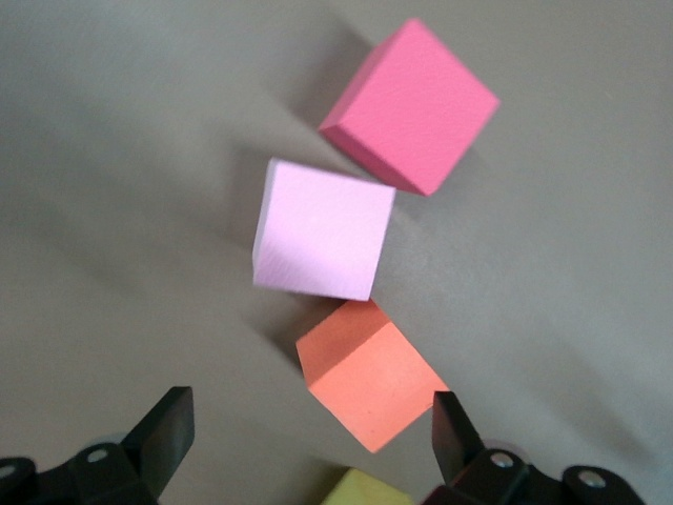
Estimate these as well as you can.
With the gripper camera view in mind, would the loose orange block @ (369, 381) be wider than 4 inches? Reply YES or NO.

NO

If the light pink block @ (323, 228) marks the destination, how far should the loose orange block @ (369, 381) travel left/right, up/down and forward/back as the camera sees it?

left: 1.0 inches; up: 3.3 inches; back: 1.2 inches

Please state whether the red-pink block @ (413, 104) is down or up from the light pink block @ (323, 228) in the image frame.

up

